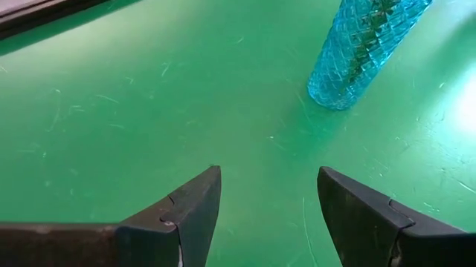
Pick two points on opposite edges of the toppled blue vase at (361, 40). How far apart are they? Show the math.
Real span ≈ 5.4 cm
Endpoints: (334, 21), (387, 60)
Span in pixels = sqrt((387 - 334)^2 + (60 - 21)^2) = 66 px
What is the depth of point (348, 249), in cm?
7.7
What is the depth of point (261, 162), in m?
0.215
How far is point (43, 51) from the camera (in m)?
0.259
